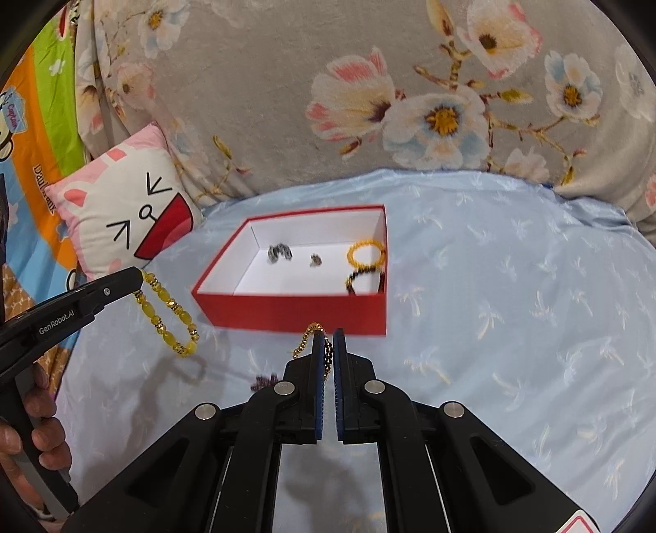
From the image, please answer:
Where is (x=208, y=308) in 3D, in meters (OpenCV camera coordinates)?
(-0.151, 0.041, 0.291)

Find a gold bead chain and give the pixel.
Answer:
[305, 338]

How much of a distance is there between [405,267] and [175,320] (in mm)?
358

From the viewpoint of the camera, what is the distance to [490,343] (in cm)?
22.6

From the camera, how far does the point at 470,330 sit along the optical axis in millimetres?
245

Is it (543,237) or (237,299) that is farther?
(543,237)

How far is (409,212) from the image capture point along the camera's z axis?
1.372 ft

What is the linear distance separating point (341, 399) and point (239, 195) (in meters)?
0.643

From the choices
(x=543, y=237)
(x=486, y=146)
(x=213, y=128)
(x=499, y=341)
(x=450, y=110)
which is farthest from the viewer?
(x=213, y=128)

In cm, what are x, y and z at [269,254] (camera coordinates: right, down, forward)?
(-9.9, -3.4, 41.2)

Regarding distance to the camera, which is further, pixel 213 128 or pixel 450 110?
pixel 213 128

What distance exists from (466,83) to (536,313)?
0.401m

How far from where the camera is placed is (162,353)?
0.292 m

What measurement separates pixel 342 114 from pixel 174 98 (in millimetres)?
410

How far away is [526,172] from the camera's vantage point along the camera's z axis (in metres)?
0.408

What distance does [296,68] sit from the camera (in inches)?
13.85

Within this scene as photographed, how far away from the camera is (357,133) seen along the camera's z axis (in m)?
0.455

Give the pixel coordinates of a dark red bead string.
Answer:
(262,381)

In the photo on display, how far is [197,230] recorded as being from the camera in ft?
1.789
